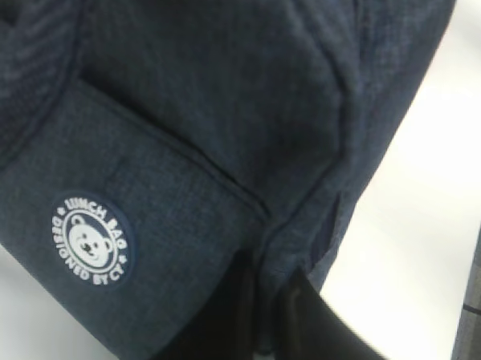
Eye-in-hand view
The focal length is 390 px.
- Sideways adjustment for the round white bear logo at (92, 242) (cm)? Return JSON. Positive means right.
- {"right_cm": -5.6}
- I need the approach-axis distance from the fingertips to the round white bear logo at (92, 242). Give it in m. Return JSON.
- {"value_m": 0.012}
